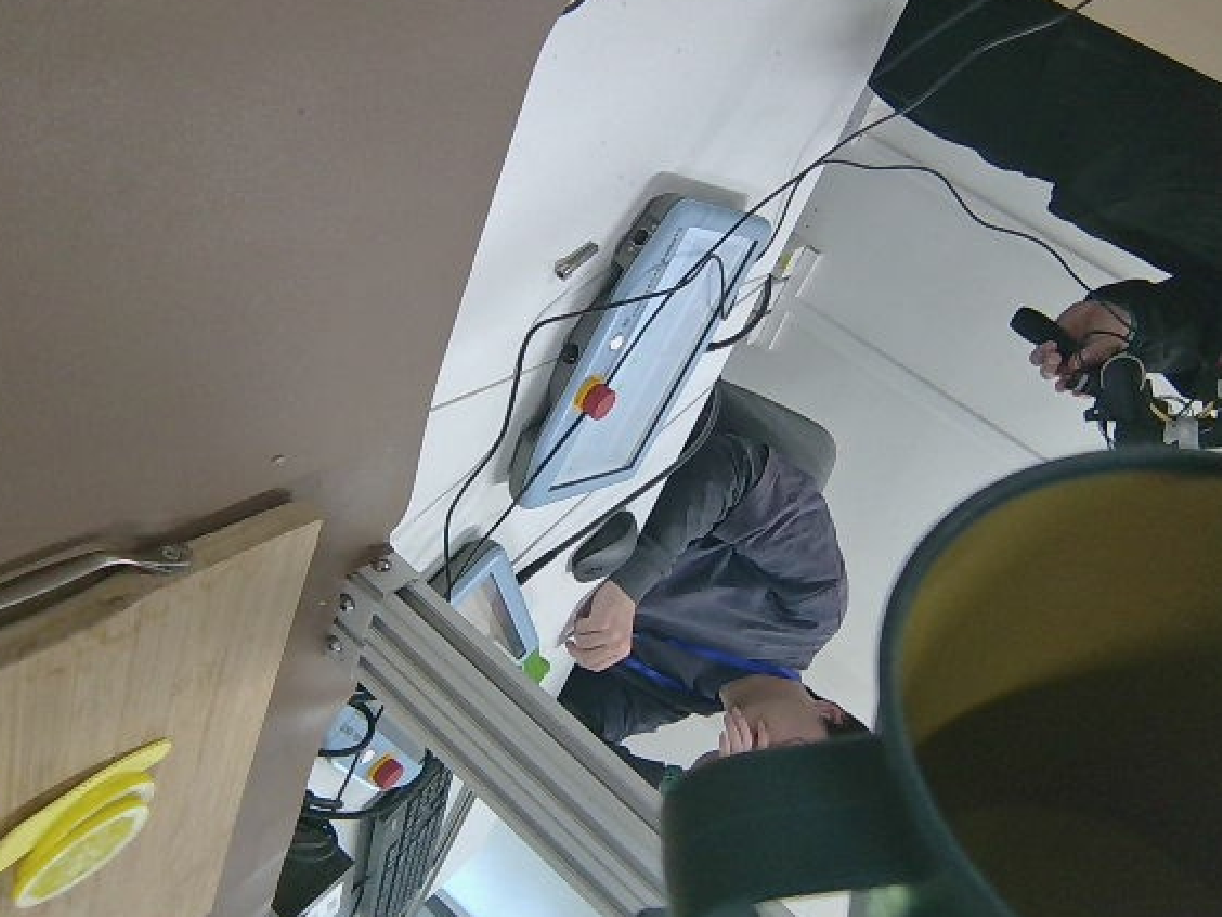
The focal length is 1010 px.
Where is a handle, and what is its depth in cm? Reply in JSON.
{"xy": [791, 820], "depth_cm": 11.6}
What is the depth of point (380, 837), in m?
1.11
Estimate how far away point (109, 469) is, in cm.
33.8
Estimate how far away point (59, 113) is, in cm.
24.9
